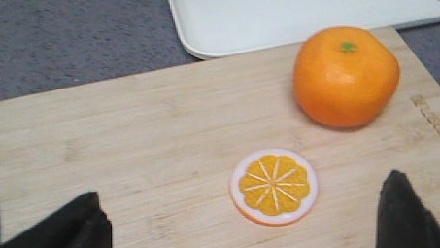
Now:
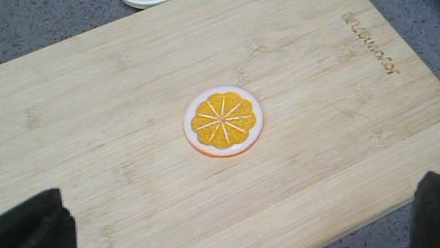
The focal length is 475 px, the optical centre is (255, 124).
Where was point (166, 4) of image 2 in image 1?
[228, 58]
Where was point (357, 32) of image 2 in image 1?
[427, 116]
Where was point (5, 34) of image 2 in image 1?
[61, 63]
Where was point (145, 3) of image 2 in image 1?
[208, 54]
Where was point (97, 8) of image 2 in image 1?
[158, 52]
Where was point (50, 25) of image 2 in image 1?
[107, 62]
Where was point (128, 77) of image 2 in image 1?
[179, 124]
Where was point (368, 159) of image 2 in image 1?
out of view
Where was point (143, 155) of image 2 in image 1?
[182, 208]
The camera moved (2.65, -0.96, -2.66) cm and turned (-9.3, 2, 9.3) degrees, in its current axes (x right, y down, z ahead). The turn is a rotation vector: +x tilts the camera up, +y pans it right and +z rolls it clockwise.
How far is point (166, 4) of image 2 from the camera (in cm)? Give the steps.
Match in image 1: (228, 58)
Lens distortion: small
With the camera's turn undone = (228, 58) rotated by (9.3, -2, -9.3) degrees = (193, -16)
Parallax in x = 193 - 166 = 27 px
Pixels from centre = 193 - 255 = -62 px
Depth = (focal length × move right - pixels from centre × move ahead) / parallax = (475 × 2.65 - (-62) × (-2.66)) / 27 = (1258.75 - 164.92) / 27 = 1093.83 / 27 = 40.5 cm
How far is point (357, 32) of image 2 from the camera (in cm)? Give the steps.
Match in image 1: (427, 116)
Lens distortion: small
With the camera's turn undone = (427, 116) rotated by (9.3, -2, -9.3) degrees = (402, 12)
Parallax in x = 402 - 357 = 45 px
Pixels from centre = 402 - 255 = 147 px
Depth = (focal length × move right - pixels from centre × move ahead) / parallax = (475 × 2.65 - 147 × (-2.66)) / 45 = (1258.75 - (-391.02)) / 45 = 1649.77 / 45 = 36.7 cm
